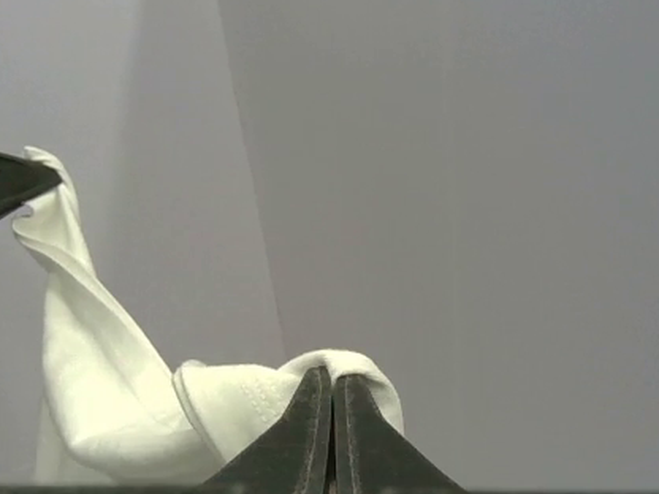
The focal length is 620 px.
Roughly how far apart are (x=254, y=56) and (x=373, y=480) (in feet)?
2.926

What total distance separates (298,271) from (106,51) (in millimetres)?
416

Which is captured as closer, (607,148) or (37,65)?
(607,148)

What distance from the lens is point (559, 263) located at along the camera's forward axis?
2.105ft

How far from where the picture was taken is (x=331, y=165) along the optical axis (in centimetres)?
86.4

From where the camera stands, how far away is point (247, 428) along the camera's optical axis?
151mm

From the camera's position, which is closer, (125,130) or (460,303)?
(460,303)

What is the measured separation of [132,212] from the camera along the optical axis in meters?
0.881

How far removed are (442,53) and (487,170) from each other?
0.432 ft

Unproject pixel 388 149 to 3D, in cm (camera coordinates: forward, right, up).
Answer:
(77.5, 7.3, 11.8)

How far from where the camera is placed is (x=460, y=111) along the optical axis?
0.679m

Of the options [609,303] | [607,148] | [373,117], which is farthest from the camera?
[373,117]

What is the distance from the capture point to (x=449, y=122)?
0.696 m

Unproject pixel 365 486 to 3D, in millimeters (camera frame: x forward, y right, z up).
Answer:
(77, 5, -30)

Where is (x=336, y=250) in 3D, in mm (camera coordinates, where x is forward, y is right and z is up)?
(915, 11, -7)

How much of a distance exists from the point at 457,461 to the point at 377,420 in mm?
815

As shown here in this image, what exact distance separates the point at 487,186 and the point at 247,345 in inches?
21.45

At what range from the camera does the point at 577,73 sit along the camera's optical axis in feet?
1.871

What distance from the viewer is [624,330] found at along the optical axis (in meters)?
0.606

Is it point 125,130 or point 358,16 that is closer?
point 358,16

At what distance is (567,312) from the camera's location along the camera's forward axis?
65.0 cm

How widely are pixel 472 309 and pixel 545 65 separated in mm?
294

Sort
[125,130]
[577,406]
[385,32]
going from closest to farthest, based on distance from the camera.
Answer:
1. [577,406]
2. [385,32]
3. [125,130]
